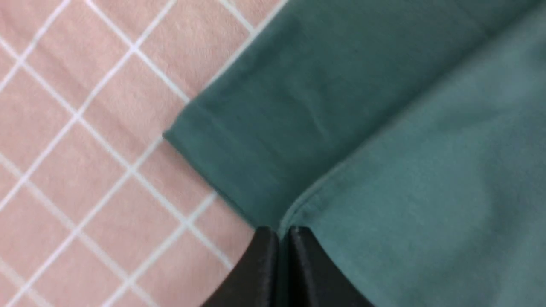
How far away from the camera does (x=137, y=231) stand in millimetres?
207

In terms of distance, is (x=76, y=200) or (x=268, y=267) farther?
(x=76, y=200)

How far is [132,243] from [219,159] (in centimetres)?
6.8

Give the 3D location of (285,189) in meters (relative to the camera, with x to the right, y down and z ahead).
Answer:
(0.005, 0.015, 0.190)

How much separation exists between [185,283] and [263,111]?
102 millimetres

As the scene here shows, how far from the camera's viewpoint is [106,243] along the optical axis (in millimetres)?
209

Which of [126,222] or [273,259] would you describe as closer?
[273,259]

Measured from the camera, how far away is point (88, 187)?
20.6 centimetres

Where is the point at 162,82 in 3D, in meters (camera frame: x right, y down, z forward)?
(-0.056, -0.038, 0.194)

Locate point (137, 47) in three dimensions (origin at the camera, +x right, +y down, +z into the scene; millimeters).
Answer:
(-68, -55, 193)

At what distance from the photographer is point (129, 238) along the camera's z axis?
0.21 m

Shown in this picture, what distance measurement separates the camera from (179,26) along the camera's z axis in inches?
7.44

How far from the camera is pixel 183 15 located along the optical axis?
0.19m

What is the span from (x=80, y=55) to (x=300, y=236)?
0.516 feet

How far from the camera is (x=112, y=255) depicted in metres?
0.21

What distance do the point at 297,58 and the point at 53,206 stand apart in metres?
0.15

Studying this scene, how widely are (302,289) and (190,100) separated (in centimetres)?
13.3

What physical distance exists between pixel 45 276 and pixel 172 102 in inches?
4.84

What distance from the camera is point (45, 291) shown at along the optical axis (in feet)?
0.71

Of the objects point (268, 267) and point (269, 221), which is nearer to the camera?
point (268, 267)

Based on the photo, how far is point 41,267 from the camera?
0.21 meters
